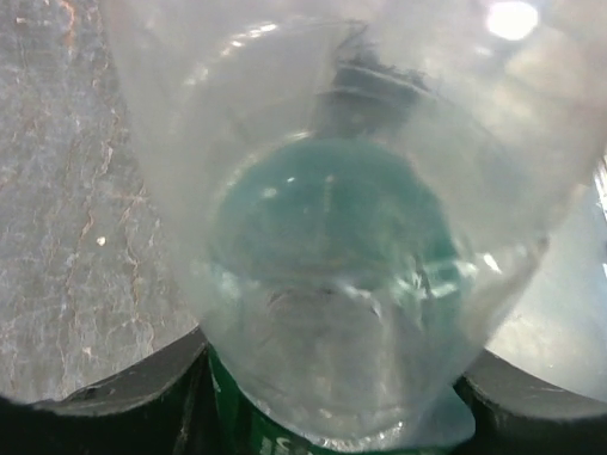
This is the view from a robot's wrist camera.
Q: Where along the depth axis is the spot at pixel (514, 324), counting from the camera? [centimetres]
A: Roughly 52.5 centimetres from the viewpoint.
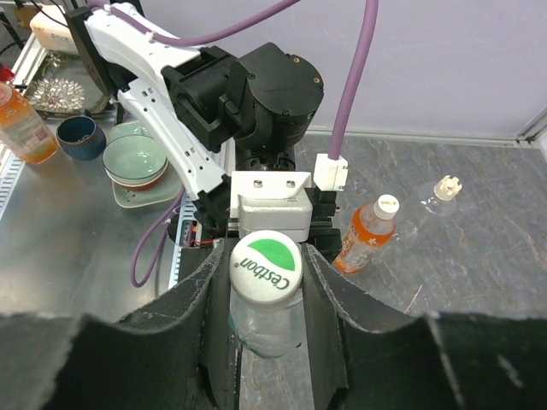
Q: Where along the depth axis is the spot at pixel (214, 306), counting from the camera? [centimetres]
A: Roughly 9.3 centimetres from the viewpoint.
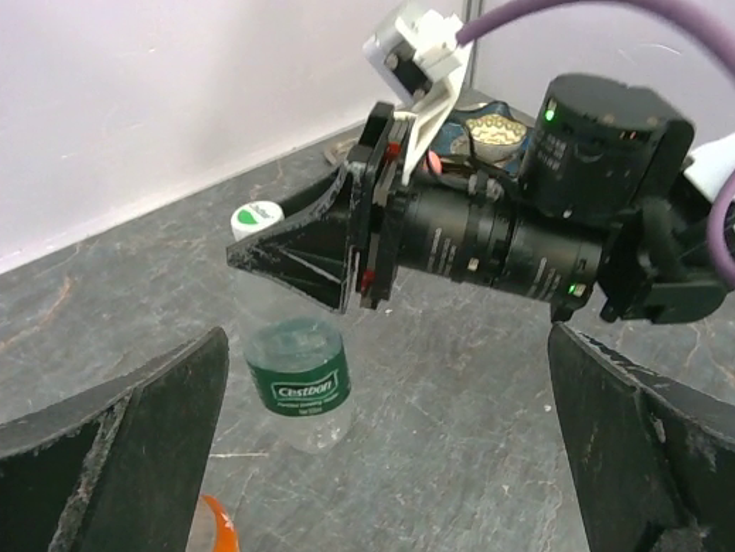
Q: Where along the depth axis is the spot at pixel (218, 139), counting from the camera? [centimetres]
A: Roughly 82.5 centimetres from the viewpoint.
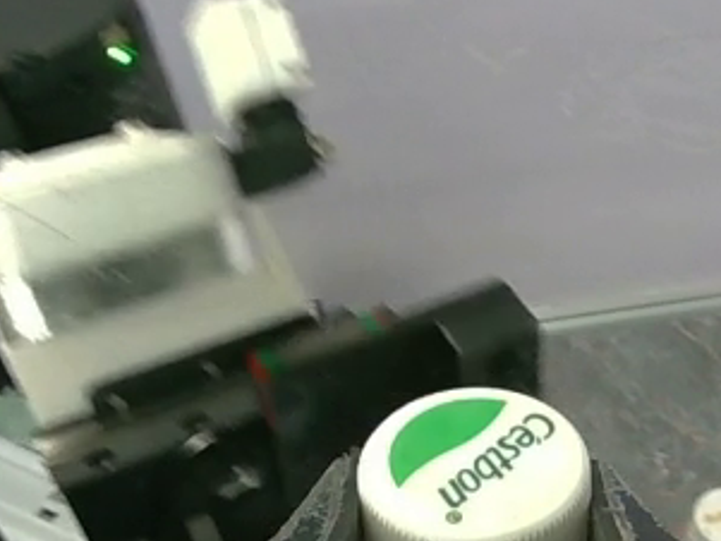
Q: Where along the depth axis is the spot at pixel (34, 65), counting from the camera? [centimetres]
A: Roughly 22.1 centimetres from the viewpoint.
